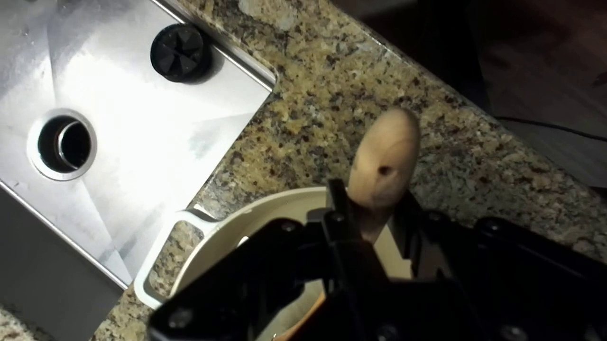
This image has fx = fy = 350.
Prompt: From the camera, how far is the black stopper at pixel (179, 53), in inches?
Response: 19.4 inches

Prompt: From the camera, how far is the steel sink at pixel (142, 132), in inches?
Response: 21.1 inches

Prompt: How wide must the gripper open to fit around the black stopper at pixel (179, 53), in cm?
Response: 8.7 centimetres

